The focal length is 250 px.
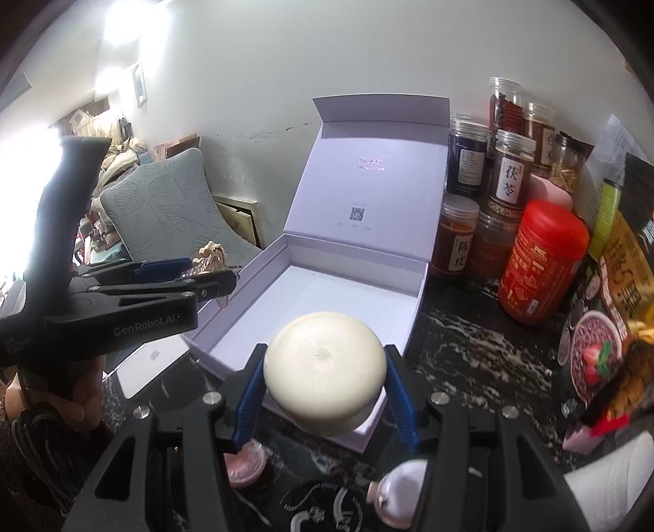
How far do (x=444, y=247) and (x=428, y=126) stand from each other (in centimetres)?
19.6

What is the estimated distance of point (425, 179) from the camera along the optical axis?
1.011 feet

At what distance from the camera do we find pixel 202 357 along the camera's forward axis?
246 millimetres

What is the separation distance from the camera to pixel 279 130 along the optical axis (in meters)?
0.636

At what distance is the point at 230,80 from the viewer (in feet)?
2.012

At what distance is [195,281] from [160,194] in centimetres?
84.5

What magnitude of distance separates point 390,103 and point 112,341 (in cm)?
42.5

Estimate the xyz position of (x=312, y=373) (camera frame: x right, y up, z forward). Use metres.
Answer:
(-0.005, -0.035, 0.094)

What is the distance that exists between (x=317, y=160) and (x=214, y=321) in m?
0.296

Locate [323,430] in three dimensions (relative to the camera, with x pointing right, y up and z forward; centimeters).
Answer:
(0.0, -6.5, 9.8)

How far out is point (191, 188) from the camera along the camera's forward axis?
819 mm

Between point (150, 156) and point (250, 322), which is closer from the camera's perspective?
point (250, 322)

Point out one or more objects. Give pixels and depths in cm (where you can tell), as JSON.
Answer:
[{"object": "box", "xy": [417, 299]}, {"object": "white phone", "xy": [151, 360], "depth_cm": 27.9}, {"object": "cream round-capped jar", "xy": [325, 366], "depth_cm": 9.5}, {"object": "red canister", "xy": [540, 262], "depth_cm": 21.5}, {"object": "clip", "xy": [209, 256], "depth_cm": 18.8}]

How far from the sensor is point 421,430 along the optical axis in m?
0.064

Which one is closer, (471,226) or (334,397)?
(334,397)

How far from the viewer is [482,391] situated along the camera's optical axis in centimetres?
21.9

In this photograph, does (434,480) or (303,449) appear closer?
(434,480)

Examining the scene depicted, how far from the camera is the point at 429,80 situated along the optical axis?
321mm
